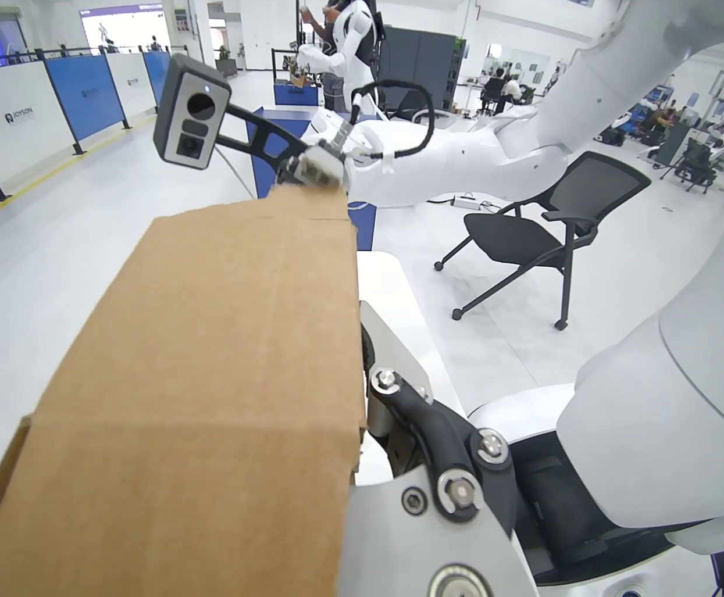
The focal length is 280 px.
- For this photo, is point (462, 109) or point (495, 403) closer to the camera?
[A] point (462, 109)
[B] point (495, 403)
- B
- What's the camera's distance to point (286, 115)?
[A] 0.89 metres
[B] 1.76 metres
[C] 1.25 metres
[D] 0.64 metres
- C
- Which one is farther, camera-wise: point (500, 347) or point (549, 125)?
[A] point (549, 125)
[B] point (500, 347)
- B
